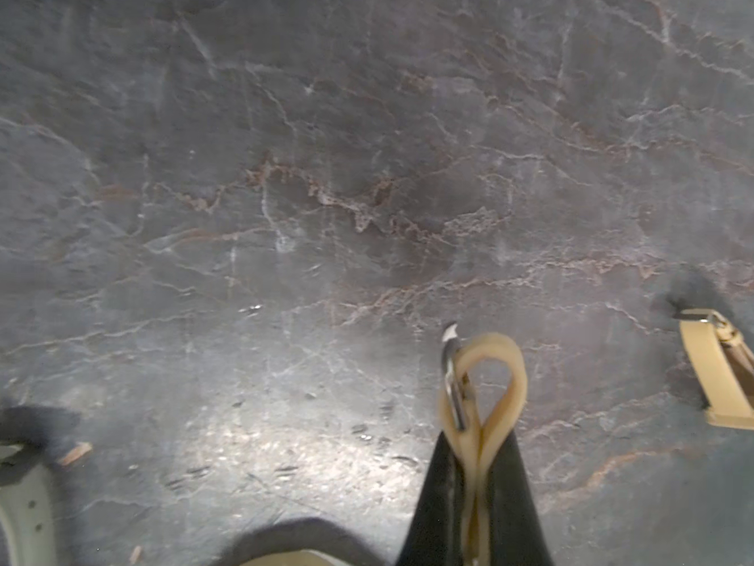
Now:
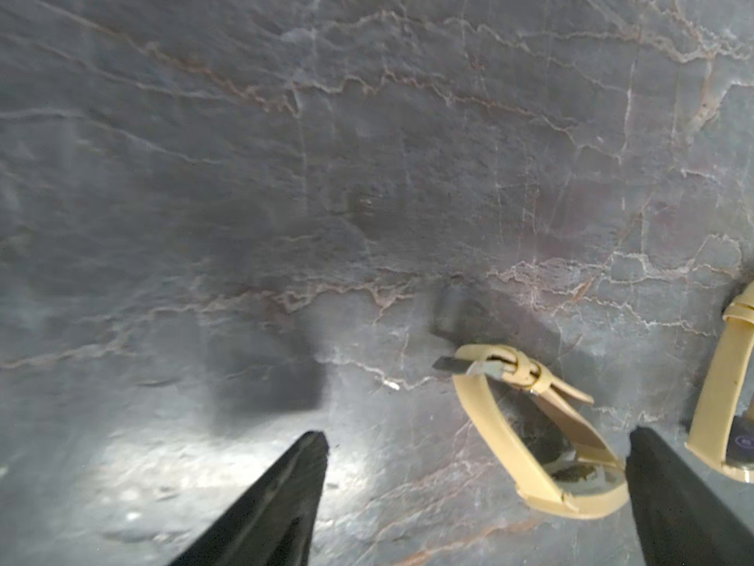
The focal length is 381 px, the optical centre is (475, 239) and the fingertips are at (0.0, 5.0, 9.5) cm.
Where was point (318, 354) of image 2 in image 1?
[608, 302]
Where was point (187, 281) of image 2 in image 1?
[562, 249]
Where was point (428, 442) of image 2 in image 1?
[650, 374]
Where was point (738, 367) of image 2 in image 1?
out of view
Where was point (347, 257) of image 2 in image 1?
[632, 244]
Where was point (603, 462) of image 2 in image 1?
out of view
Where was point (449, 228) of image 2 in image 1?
[685, 233]
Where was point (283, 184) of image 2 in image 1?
[612, 199]
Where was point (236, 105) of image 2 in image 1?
[601, 155]
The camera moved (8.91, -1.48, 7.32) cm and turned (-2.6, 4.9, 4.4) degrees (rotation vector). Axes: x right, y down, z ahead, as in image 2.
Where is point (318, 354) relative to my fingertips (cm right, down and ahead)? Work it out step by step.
Same point in image 1: (608, 302)
Lens distortion: small
Without the rotation = (608, 302) rotated by (2.6, -4.9, -4.4) degrees = (575, 274)
Shift in x = 575 - 318 = 257 px
Pixels from centre = 575 - 475 = 100 px
Depth = (focal length · move right - pixels from centre · move ahead) / shift = (381 · 8.91 - 100 · 7.32) / 257 = (3394.71 - 732) / 257 = 2662.71 / 257 = 10.4 cm
Right of the camera ≈ -4.3 cm
Down from the camera ≈ 2.9 cm
From the fingertips = (right, down, depth) - fingertips = (-4.3, 2.9, 10.4) - (0.0, 5.0, 9.5) = (-4.3, -2.1, 0.9) cm
Would closing now pinch that exact spot? no
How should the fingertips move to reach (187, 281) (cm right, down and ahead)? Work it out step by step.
Same point in image 1: (562, 249)
Lens distortion: small
Without the rotation = (562, 249) rotated by (2.6, -4.9, -4.4) degrees = (528, 226)
Shift in x = 528 - 187 = 341 px
Pixels from centre = 528 - 475 = 53 px
Depth = (focal length · move right - pixels from centre · move ahead) / shift = (381 · 8.91 - 53 · 7.32) / 341 = (3394.71 - 387.96) / 341 = 3006.75 / 341 = 8.8 cm
Right of the camera = (x - centre x) · depth / focal length = (187 - 475) · 8.8 / 381 = -6.7 cm
Down from the camera = (y - centre y) · depth / focal length = (281 - 239) · 8.8 / 381 = 1.0 cm
From the fingertips = (right, down, depth) - fingertips = (-6.7, 1.0, 8.8) - (0.0, 5.0, 9.5) = (-6.7, -4.0, -0.7) cm
Would closing now pinch that exact spot? no
